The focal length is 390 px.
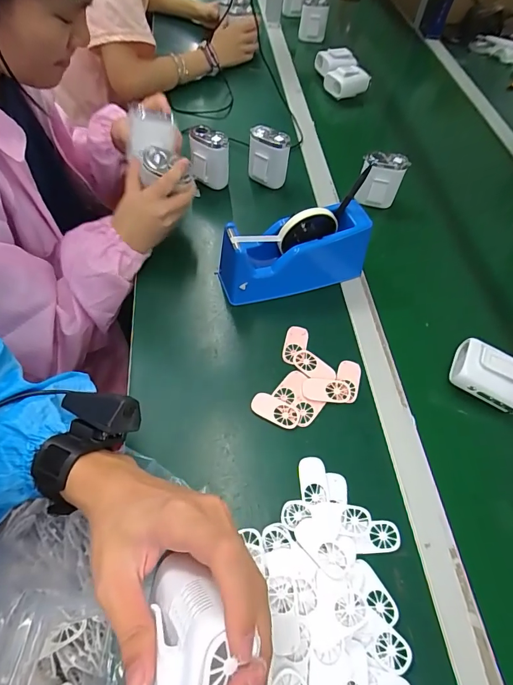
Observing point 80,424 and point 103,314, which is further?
point 103,314

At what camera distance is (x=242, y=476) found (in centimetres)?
42.3

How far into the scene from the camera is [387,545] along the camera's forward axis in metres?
0.40

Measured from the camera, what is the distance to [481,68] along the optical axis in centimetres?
107.4

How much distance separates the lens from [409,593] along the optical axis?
1.239ft

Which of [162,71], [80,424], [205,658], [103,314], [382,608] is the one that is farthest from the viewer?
[162,71]

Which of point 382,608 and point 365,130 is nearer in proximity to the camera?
point 382,608

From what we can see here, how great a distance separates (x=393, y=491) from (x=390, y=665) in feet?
0.49

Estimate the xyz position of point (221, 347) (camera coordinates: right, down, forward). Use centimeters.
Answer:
(-4.6, 0.7, 51.1)

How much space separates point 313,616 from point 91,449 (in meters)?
0.24

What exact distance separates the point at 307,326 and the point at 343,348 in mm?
58

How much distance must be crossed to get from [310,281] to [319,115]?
1.796 ft

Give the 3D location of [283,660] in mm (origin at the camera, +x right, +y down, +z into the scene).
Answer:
(23, 263, 324)

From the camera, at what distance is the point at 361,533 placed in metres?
0.40

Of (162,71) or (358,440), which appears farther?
(162,71)

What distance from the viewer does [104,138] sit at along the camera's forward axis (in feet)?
2.20

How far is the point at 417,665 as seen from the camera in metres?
0.34

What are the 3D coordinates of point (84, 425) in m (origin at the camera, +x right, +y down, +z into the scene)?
(-0.141, 0.068, 0.320)

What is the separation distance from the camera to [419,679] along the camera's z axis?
34.0cm

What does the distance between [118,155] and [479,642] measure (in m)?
0.82

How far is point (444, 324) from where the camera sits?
0.55 m

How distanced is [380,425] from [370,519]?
4.32 inches

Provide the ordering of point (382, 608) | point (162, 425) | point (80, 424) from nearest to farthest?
1. point (80, 424)
2. point (382, 608)
3. point (162, 425)
